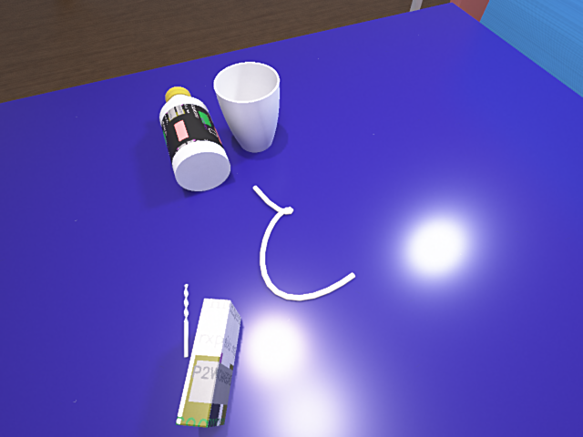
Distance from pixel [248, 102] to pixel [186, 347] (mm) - 219 millimetres
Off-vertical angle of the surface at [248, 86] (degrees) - 6°
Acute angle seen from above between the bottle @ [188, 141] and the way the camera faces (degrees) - 20°
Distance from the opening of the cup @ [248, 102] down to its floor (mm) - 76 millimetres
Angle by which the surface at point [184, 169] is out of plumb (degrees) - 0°
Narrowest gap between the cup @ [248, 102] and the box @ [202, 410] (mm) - 177 millimetres
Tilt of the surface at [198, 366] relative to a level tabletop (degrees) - 0°
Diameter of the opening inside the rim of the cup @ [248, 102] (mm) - 62 millimetres
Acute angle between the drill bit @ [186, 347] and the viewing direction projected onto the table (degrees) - 8°
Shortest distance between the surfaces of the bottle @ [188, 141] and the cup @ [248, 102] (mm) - 14 millimetres
